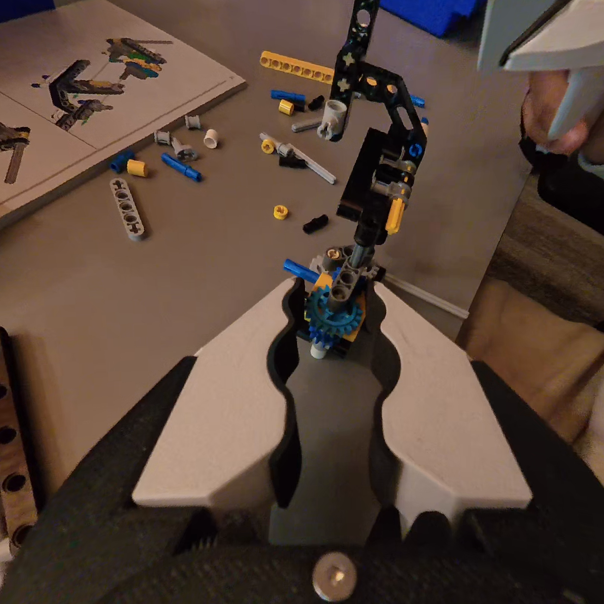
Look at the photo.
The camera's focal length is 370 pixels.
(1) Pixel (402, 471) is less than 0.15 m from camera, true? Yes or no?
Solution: yes
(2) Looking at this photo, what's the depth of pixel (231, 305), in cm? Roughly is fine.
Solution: 18
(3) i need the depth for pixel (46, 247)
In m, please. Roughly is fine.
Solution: 0.18
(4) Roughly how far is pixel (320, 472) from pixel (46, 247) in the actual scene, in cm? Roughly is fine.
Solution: 15
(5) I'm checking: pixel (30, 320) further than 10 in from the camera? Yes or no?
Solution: no
